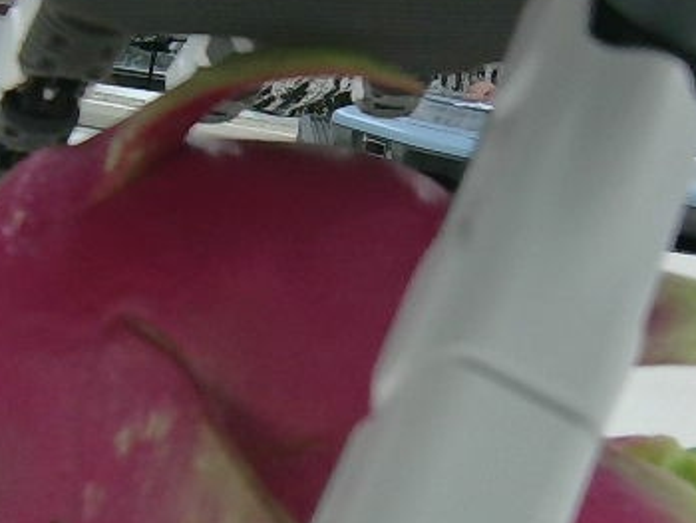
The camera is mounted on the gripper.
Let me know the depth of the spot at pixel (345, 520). 68 millimeters.
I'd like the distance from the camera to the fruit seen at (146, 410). 111 millimeters.
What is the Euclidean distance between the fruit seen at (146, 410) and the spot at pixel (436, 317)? 53 millimeters.
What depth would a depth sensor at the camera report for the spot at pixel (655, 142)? 69 millimeters.
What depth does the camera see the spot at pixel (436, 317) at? 70 millimeters.
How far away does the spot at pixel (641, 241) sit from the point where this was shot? 69 millimeters.
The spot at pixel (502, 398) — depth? 66 millimeters.
